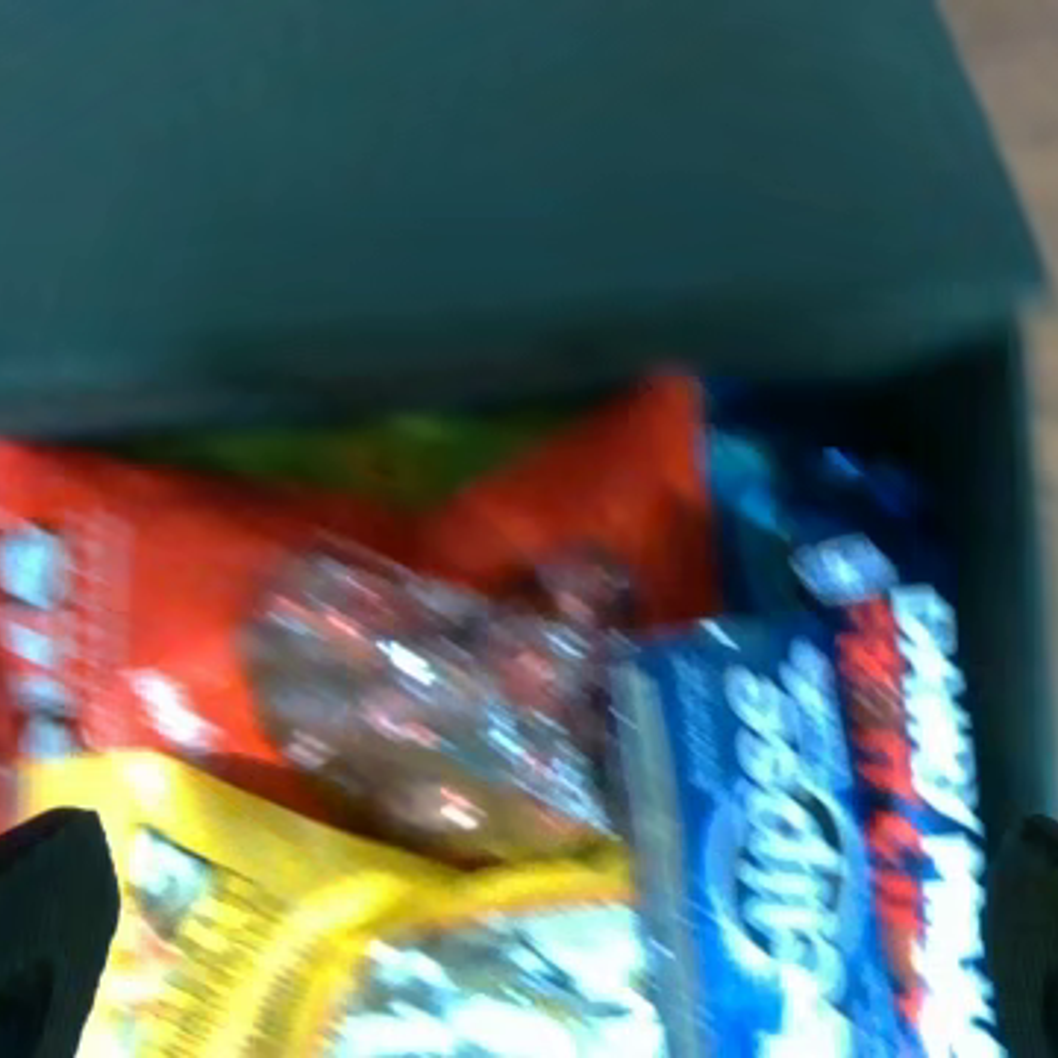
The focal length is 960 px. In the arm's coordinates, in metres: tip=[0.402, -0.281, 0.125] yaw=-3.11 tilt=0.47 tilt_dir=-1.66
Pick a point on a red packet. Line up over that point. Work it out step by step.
Red packet: pixel (16, 656)
Spot straight below the gripper: (511, 725)
Gap right in the picture ≈ -0.088 m
Gap up in the picture ≈ 0.012 m
Picture right, in the arm's axes = (cos(yaw), sin(yaw)) = (cos(-3.11), sin(-3.11)) = (-1.000, -0.032)
Picture up, in the arm's axes = (-sin(yaw), cos(yaw)) = (0.032, -1.000)
Move = gap right * picture right + gap up * picture up = -0.088 * (-1.000, -0.032) + 0.012 * (0.032, -1.000) = (0.088, -0.009) m
Target = tip + move = (0.402, -0.281) + (0.088, -0.009) = (0.490, -0.290) m
Distance to move = sqrt(0.088^2 + (-0.009)^2) = 0.088 m
Already lined up (within 0.02 m)? 0.088 >= 0.02, so no
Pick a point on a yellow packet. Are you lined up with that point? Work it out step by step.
Yellow packet: pixel (342, 941)
Spot straight below the gripper: (511, 725)
Gap right in the picture ≈ -0.029 m
Gap up in the picture ≈ -0.036 m
Picture right, in the arm's axes = (cos(yaw), sin(yaw)) = (cos(-3.11), sin(-3.11)) = (-1.000, -0.032)
Picture up, in the arm's axes = (-sin(yaw), cos(yaw)) = (0.032, -1.000)
Move = gap right * picture right + gap up * picture up = -0.029 * (-1.000, -0.032) + (-0.036) * (0.032, -1.000) = (0.028, 0.037) m
Target = tip + move = (0.402, -0.281) + (0.028, 0.037) = (0.430, -0.244) m
Distance to move = sqrt(0.028^2 + 0.037^2) = 0.046 m
Lined up (within 0.02 m)? 0.046 >= 0.02, so no
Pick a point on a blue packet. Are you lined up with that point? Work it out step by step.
Blue packet: pixel (806, 792)
Spot straight below the gripper: (511, 725)
Gap right in the picture ≈ 0.049 m
Gap up in the picture ≈ -0.009 m
Picture right, in the arm's axes = (cos(yaw), sin(yaw)) = (cos(-3.11), sin(-3.11)) = (-1.000, -0.032)
Picture up, in the arm's axes = (-sin(yaw), cos(yaw)) = (0.032, -1.000)
Move = gap right * picture right + gap up * picture up = 0.049 * (-1.000, -0.032) + (-0.009) * (0.032, -1.000) = (-0.049, 0.007) m
Target = tip + move = (0.402, -0.281) + (-0.049, 0.007) = (0.353, -0.274) m
Distance to move = sqrt((-0.049)^2 + 0.007^2) = 0.049 m
Lined up (within 0.02 m)? 0.049 >= 0.02, so no
